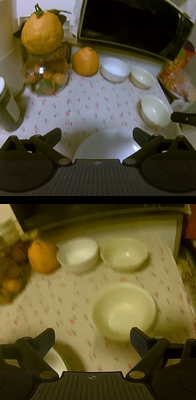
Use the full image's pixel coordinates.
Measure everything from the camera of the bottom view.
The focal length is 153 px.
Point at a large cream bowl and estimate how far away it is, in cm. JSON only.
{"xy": [123, 310], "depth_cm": 29.0}
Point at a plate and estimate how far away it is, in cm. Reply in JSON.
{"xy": [57, 361], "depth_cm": 24.1}
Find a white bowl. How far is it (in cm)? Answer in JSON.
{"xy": [78, 253], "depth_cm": 41.4}
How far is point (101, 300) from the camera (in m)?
0.281
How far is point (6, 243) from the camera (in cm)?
36.3
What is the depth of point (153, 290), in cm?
30.7
